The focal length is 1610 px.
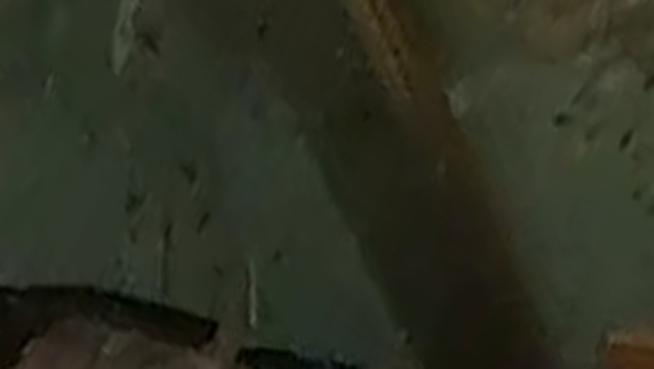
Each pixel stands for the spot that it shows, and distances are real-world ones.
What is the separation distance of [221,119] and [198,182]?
0.077m

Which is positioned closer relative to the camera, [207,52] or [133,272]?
[207,52]

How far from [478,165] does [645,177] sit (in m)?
0.115

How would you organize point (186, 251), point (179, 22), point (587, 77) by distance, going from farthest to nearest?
1. point (186, 251)
2. point (179, 22)
3. point (587, 77)

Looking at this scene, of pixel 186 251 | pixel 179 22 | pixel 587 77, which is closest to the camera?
pixel 587 77

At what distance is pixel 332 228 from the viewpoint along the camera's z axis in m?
1.171

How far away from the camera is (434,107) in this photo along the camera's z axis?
1.065m

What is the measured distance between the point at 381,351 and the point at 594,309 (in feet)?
0.529

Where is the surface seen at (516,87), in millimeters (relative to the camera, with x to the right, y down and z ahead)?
(115, -60, 1010)

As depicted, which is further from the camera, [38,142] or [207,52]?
[38,142]

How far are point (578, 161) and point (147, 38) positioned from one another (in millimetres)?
297

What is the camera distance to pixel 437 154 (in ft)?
3.645

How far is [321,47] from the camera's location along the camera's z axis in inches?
42.18

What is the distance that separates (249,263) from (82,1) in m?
0.244

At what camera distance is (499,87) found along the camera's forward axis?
101.4 centimetres

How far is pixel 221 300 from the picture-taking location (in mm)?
1201

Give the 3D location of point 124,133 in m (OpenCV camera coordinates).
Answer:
(-0.144, -0.037, 1.144)

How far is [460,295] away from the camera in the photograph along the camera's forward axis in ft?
4.128

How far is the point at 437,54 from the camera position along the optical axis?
1.008m

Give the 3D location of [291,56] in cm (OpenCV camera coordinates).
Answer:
(-2.5, -8.8, 111.5)

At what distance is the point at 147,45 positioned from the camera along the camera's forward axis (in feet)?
3.598

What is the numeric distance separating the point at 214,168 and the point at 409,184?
0.475ft
